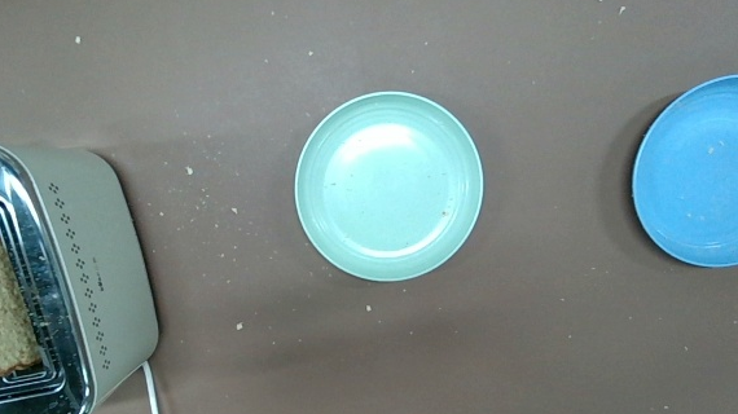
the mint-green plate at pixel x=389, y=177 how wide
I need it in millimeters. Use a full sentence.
For the mint-green plate at pixel x=389, y=177, the width is 197 millimetres.
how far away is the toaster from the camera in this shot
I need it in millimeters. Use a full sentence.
In camera coordinates, the toaster has a depth of 409 millimetres.
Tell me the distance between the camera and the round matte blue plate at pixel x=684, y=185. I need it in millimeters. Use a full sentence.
The distance between the lens and the round matte blue plate at pixel x=684, y=185 is 536 millimetres.
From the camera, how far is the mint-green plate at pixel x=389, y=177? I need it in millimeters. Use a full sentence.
From the lens, the mint-green plate at pixel x=389, y=177 is about 544 millimetres away.
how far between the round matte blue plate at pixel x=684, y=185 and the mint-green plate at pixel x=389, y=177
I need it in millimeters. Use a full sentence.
The round matte blue plate at pixel x=684, y=185 and the mint-green plate at pixel x=389, y=177 are 318 millimetres apart.
